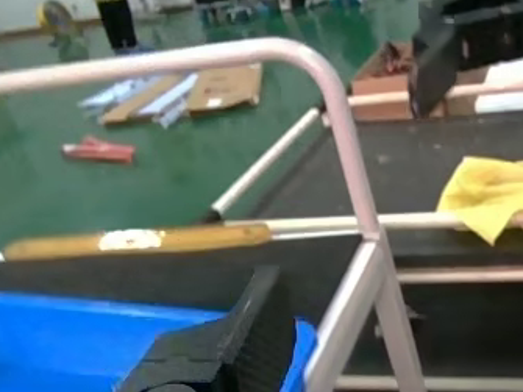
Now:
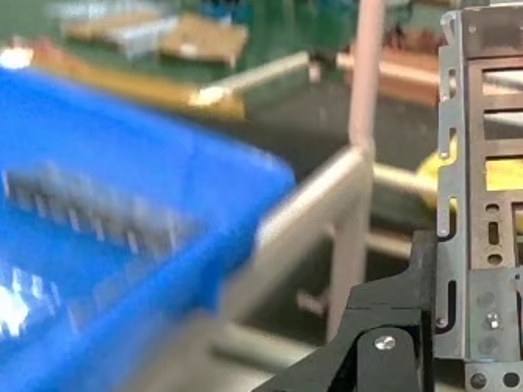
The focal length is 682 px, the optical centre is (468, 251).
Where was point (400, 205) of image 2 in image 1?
[431, 239]
